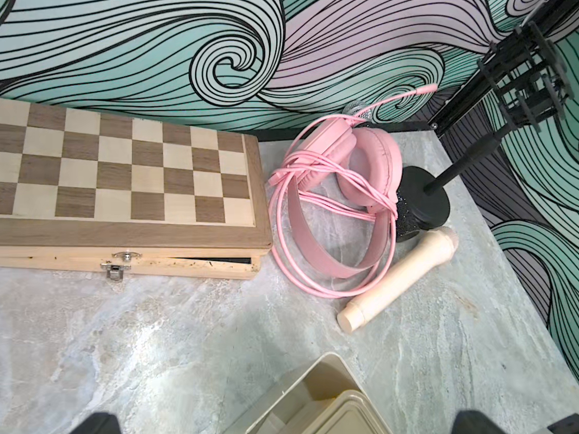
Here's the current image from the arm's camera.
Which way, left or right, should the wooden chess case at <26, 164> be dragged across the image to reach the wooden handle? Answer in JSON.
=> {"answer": "right"}
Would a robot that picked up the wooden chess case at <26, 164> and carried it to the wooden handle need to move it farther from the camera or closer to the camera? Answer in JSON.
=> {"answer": "farther"}
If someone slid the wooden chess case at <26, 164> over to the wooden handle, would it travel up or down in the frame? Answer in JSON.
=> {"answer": "down"}
